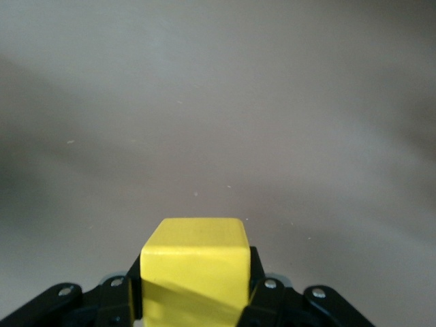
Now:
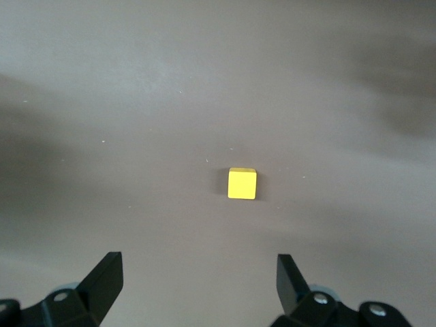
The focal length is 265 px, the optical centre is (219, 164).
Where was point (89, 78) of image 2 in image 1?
[60, 55]
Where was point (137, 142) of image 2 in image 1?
[110, 152]
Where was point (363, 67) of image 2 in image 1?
[415, 122]
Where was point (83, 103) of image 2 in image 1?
[47, 87]
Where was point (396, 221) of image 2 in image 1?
[403, 309]
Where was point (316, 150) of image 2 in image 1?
[331, 209]
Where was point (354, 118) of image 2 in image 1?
[386, 182]
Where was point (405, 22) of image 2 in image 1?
out of view
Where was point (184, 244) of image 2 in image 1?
hidden
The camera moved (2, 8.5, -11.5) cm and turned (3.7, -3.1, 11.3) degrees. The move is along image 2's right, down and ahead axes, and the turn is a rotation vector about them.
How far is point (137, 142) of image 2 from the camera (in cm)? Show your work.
In image 1: (110, 152)
Lens distortion: small
Without the rotation = (110, 152) rotated by (-3.7, 3.1, -11.3) degrees = (128, 189)
Parallax in y = 189 - 142 = 47 px
Pixels from centre = 189 - 164 = 25 px
Depth = (focal length * move down - pixels from centre * move ahead) / parallax = (265 * 8.5 - 25 * (-11.5)) / 47 = (2252.5 - (-287.5)) / 47 = 2540 / 47 = 54.0 cm
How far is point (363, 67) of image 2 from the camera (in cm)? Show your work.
In image 1: (415, 122)
Lens distortion: small
Without the rotation = (415, 122) rotated by (-3.7, 3.1, -11.3) degrees = (424, 98)
Parallax in x = 424 - 363 = 61 px
Pixels from centre = 424 - 219 = 205 px
Depth = (focal length * move right - pixels from centre * move ahead) / parallax = (265 * 2 - 205 * (-11.5)) / 61 = (530 - (-2357.5)) / 61 = 2887.5 / 61 = 47.3 cm
